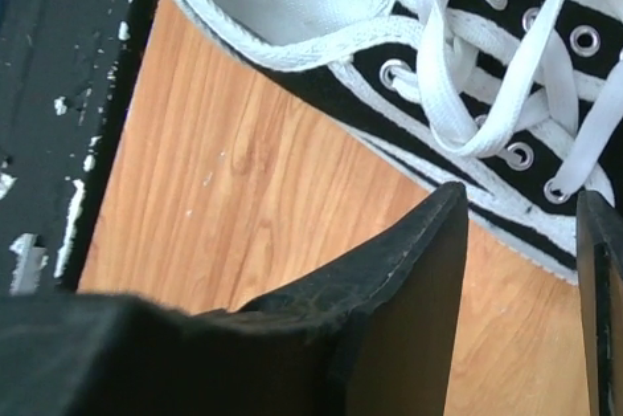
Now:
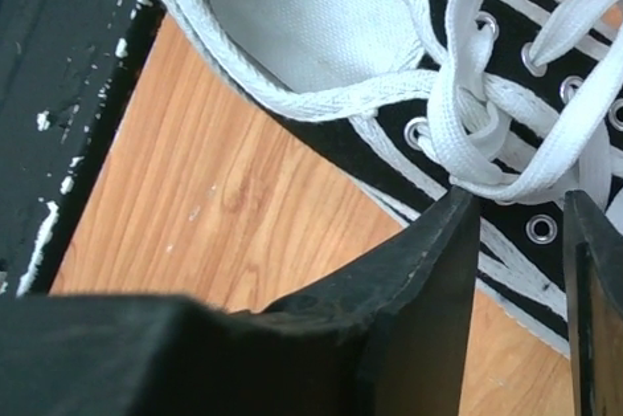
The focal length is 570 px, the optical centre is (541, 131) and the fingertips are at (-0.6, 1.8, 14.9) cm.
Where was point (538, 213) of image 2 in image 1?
[514, 141]
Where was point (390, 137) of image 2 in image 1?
[368, 80]
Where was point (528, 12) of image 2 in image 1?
out of view
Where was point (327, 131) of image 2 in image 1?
[310, 79]
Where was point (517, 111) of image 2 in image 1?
[482, 42]
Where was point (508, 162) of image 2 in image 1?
[478, 95]
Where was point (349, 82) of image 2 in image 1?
[327, 33]
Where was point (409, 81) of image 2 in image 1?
[379, 26]
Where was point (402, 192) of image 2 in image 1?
[388, 133]
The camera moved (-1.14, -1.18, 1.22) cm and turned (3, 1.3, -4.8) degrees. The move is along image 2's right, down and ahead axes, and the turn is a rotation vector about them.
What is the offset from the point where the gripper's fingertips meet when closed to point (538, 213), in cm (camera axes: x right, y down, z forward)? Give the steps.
Match in image 1: (514, 141)
Lens distortion: small
Without the rotation = (514, 141) rotated by (-3, -1.3, 4.8) degrees = (499, 168)
Disparity in y = 168 − 213 = -45 px
Pixels from centre = 168 − 131 = 37 px
Depth = (focal length × move down − pixels from centre × move ahead) ÷ disparity = (570 × (-1.18) − 37 × 1.22) ÷ (-45) = (-672.6 − 45.14) ÷ (-45) = -717.74 ÷ (-45) = 15.9 cm
Right of the camera = (x − centre x) × depth ÷ focal length = (538 − 541) × 15.9 ÷ 570 = -0.1 cm
Down from the camera = (y − centre y) × depth ÷ focal length = (213 − 131) × 15.9 ÷ 570 = 2.3 cm
Offset = (right, down, depth) − fingertips = (-0.1, 2.3, 15.9) − (-0.6, 1.8, 14.9) = (0.5, 0.5, 1.0) cm
Would closing now pinch that exact spot? maybe
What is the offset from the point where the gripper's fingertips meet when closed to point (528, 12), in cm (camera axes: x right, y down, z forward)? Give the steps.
Match in image 1: out of view, so can't triangulate
Depth ≈ 14.0 cm
Right of the camera = (x − centre x) × depth ÷ focal length = (528 − 541) × 14.0 ÷ 570 = -0.3 cm
Down from the camera = (y − centre y) × depth ÷ focal length = (12 − 131) × 14.0 ÷ 570 = -2.9 cm
Offset = (right, down, depth) − fingertips = (-0.3, -2.9, 14.0) − (-0.6, 1.8, 14.9) = (0.3, -4.7, -0.9) cm
Would closing now pinch that exact spot? no
